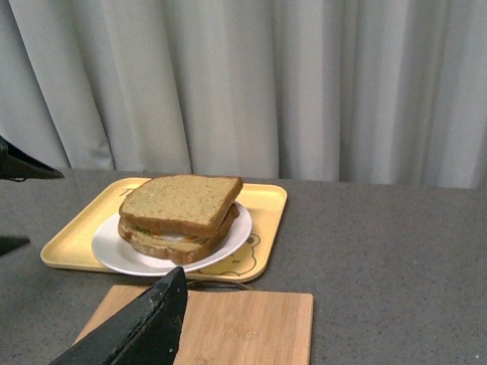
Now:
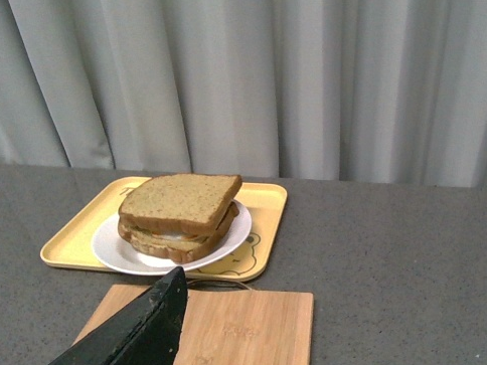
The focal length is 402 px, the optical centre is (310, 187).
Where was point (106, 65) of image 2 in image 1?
[106, 66]
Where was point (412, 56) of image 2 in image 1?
[411, 57]
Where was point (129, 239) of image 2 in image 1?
[129, 240]
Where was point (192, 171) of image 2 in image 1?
[193, 172]
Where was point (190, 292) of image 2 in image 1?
[190, 292]
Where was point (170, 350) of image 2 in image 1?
on the gripper
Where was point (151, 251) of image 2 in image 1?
[151, 252]
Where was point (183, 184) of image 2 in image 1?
[184, 185]
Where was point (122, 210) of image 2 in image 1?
[122, 210]
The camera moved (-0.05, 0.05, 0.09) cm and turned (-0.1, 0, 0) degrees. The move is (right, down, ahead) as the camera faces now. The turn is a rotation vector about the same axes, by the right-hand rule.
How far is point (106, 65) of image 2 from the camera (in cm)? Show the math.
In image 1: (106, 66)
Lens distortion: small
With the camera's turn undone = (106, 66) rotated by (0.1, 0, 0) degrees = (106, 65)
Disparity in x = 106 - 106 = 0 px, too small to triangulate
Estimated depth: about 66.0 cm
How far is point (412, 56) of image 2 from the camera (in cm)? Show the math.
In image 1: (411, 57)
Lens distortion: small
With the camera's turn undone = (411, 57) rotated by (0.1, 0, 0) degrees = (411, 56)
Disparity in x = 411 - 412 = -1 px, too small to triangulate
Estimated depth: about 61.3 cm
